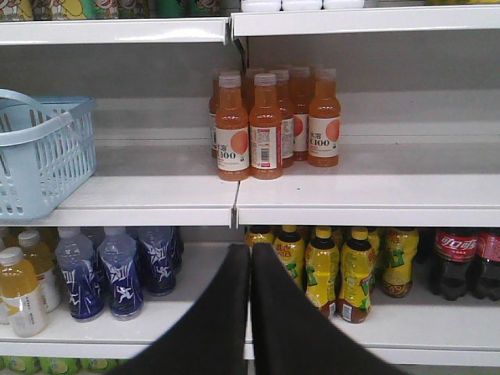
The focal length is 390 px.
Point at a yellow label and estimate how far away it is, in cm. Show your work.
Pixel: (400, 245)
Edges: (384, 254), (411, 258)
Size in the image = √((411 - 384)² + (258 - 254)²) = 27 px
Actual size ≈ 5.6 cm
Depth = focal length · actual size / size in the image = 390 · 5.6 / 27 = 80.9 cm
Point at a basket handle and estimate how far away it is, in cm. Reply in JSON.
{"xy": [25, 99], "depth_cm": 56.4}
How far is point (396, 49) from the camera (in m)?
0.870
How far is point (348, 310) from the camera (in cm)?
78.3
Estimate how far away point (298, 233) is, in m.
0.784
